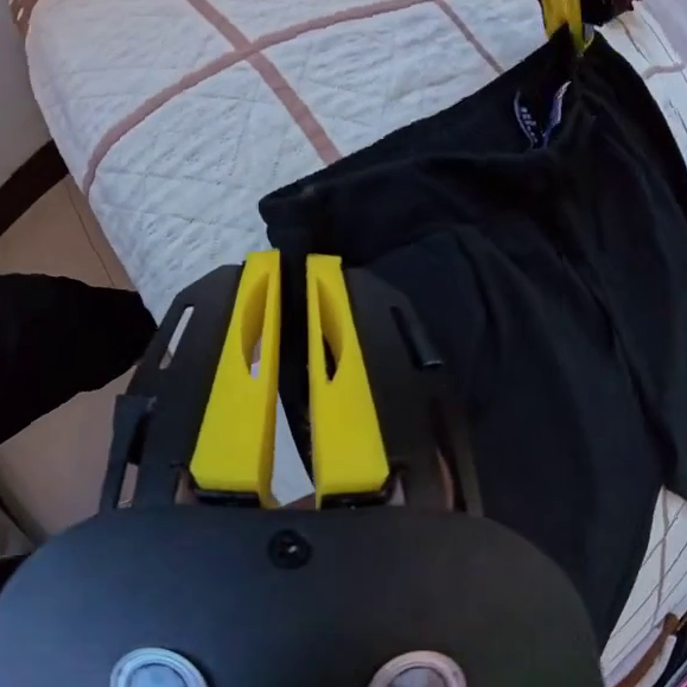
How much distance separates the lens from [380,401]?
7.8 centimetres

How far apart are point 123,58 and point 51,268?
0.964m

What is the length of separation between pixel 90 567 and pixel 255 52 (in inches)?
11.05

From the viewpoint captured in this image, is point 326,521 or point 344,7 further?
point 344,7

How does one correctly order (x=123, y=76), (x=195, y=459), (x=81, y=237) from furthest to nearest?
(x=81, y=237) > (x=123, y=76) > (x=195, y=459)

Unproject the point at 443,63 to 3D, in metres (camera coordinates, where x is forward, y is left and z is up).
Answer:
(0.204, -0.090, 0.220)

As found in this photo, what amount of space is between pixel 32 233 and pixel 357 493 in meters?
1.254

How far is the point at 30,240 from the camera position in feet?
2.406

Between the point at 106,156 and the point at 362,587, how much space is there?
262mm

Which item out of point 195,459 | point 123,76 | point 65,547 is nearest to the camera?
point 65,547

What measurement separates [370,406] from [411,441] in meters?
0.012

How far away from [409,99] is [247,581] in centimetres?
27.2

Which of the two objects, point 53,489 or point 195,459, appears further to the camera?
point 53,489

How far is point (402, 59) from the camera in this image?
7.75 inches

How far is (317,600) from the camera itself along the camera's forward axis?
0.145 feet

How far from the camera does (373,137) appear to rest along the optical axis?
196 millimetres

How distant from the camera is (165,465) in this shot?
0.061 meters

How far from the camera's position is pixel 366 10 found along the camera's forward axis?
0.610 ft

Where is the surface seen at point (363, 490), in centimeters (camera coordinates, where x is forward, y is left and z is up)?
(6.6, -0.5, -3.0)

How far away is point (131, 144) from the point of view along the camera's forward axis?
166 mm

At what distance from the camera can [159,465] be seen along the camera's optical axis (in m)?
0.061

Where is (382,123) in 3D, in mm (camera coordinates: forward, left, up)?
(197, -31, 148)

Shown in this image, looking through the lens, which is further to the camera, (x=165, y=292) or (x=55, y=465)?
(x=55, y=465)
